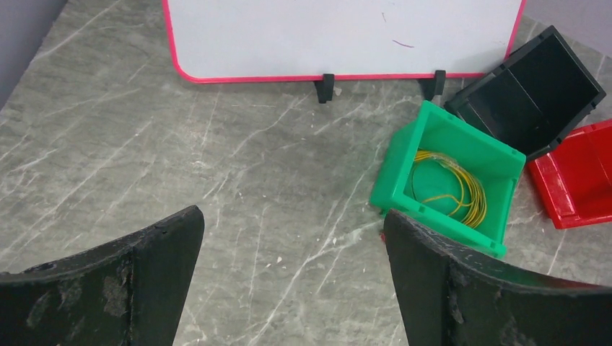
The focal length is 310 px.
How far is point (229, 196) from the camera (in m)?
0.343
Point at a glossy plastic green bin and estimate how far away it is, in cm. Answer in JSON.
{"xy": [439, 133], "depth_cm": 36.5}
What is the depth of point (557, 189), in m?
0.411
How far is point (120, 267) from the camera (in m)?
0.082
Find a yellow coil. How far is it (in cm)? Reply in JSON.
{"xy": [477, 212], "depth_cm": 39.7}
